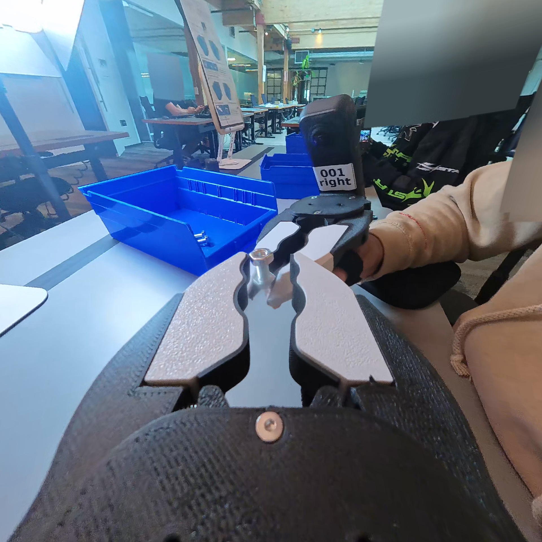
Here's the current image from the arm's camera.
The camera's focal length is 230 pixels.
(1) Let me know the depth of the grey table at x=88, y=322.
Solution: I'd estimate 11.5 inches.
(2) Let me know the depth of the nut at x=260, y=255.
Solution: I'd estimate 5.7 inches.
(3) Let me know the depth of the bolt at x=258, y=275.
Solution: I'd estimate 5.9 inches.
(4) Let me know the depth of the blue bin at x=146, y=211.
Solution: I'd estimate 12.7 inches.
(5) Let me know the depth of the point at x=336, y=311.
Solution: I'd estimate 3.4 inches.
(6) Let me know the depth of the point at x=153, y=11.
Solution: I'd estimate 175.6 inches.
